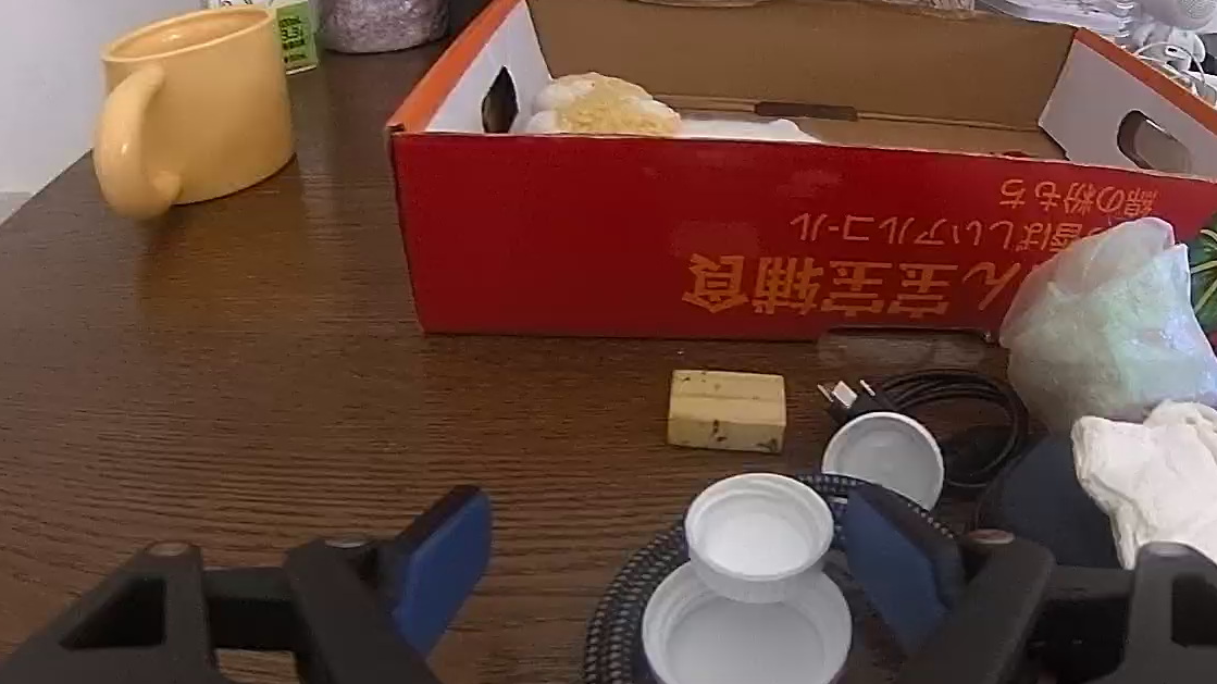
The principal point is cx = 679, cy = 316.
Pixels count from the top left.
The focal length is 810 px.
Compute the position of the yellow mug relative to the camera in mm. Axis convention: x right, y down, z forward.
(-215, -81, 316)
